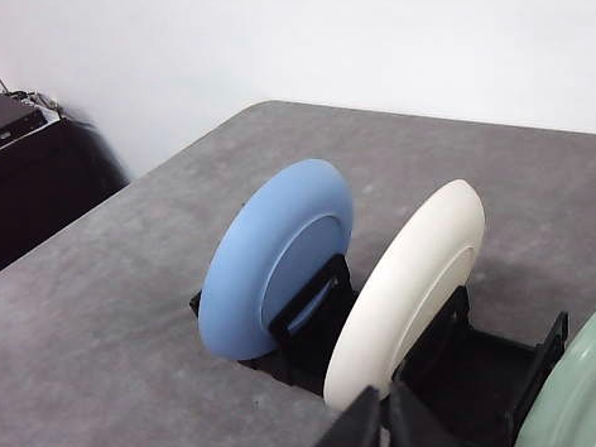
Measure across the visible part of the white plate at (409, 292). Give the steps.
Physical size ≈ 17.8 cm
Opposite edges: (327, 404), (477, 195)
Apparent size = √((477 − 327)² + (404 − 195)²) = 257 px
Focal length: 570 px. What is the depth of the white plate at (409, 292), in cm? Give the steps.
Depth = focal length × physical size ÷ apparent size = 570 × 17.8 ÷ 257 = 39.5 cm
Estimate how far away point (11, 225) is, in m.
1.630
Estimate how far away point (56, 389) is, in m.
0.620
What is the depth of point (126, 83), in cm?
145.8
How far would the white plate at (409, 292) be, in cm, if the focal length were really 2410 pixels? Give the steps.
Depth = focal length × physical size ÷ apparent size = 2410 × 17.8 ÷ 257 = 166.9 cm
